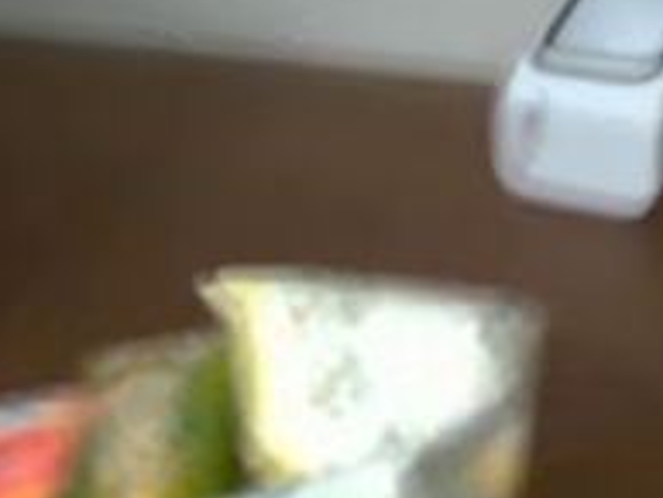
Looking through the camera, the surface at (36, 238) is about 0.632 metres away.
Between the surface at (499, 60) and the surface at (187, 458), the one more in the foreground is the surface at (187, 458).
Looking at the surface at (173, 39) and the surface at (53, 145), the one further back is the surface at (173, 39).
